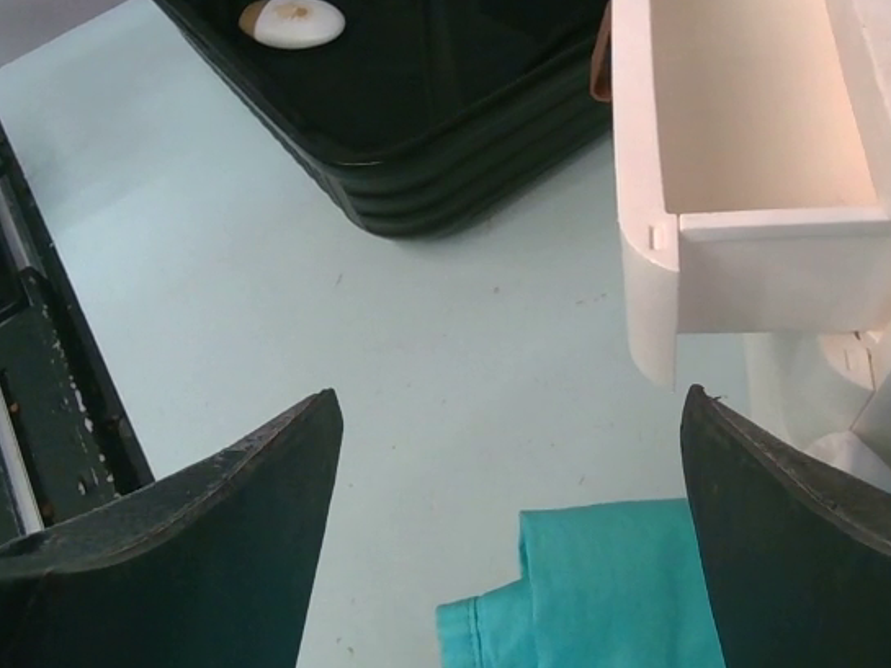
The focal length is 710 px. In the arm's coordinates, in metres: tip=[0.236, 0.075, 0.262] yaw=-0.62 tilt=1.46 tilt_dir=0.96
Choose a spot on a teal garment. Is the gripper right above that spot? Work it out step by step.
Teal garment: at (579, 645)
Where the gripper would land: (548, 526)
Offset right in the picture ≈ 0.007 m
Offset up in the picture ≈ -0.033 m
Picture right, in the arm's axes = (cos(yaw), sin(yaw)) = (cos(-0.62), sin(-0.62)) = (0.814, -0.581)
Picture up, in the arm's axes = (-sin(yaw), cos(yaw)) = (0.581, 0.814)
Move = offset right × picture right + offset up × picture up = 0.007 × (0.814, -0.581) + (-0.033) × (0.581, 0.814) = (-0.013, -0.031) m
Target = tip + move = (0.236, 0.075) + (-0.013, -0.031) = (0.223, 0.044) m
Distance to move = √((-0.013)² + (-0.031)²) = 0.034 m
Lined up (within 0.02 m)? 0.034 ≥ 0.02, so no
